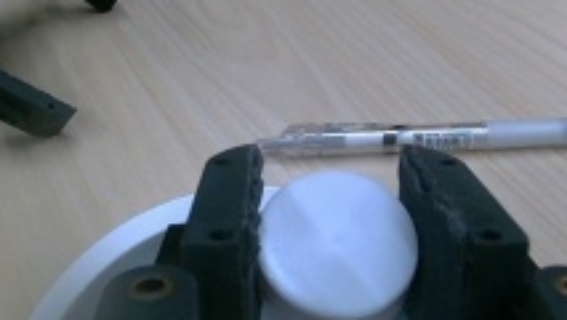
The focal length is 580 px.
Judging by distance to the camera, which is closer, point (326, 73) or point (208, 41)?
point (326, 73)

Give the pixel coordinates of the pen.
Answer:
(440, 137)

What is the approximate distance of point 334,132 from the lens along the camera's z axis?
0.25 meters

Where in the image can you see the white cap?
[336, 241]

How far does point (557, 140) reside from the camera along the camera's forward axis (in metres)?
0.24

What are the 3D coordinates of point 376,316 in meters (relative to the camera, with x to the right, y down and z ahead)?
(0.014, 0.023, 0.084)

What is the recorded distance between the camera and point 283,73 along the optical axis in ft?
0.94

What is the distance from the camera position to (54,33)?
32.8cm

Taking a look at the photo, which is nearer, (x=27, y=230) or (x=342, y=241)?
(x=342, y=241)

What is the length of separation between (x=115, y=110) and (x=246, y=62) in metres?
0.07

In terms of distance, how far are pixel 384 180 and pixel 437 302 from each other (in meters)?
0.16

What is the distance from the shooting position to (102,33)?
32.4cm

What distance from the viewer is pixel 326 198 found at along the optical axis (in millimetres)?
93

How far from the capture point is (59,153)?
0.27 meters

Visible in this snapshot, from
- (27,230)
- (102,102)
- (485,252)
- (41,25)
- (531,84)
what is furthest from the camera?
(41,25)

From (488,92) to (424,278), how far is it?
0.20 meters

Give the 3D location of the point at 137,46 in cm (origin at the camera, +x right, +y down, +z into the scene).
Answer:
(-7.9, -6.1, 31.3)

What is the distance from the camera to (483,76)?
0.27 metres
